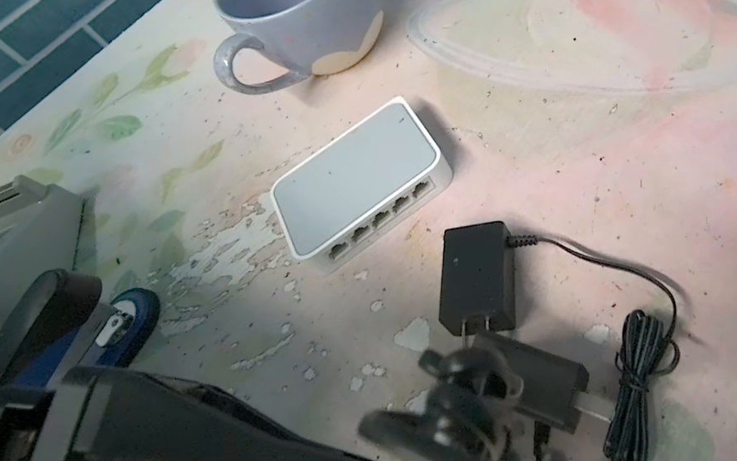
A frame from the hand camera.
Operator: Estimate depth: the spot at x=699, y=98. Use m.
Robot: Estimated at 0.301m.
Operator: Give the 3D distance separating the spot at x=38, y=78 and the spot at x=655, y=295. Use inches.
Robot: Around 26.2in, point to point.
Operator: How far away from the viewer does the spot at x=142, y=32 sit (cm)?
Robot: That's 63.4cm.
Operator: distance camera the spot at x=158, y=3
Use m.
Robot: 0.716m or so.
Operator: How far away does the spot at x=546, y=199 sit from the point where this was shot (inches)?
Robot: Around 12.7in.
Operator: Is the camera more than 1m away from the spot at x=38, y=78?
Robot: No.
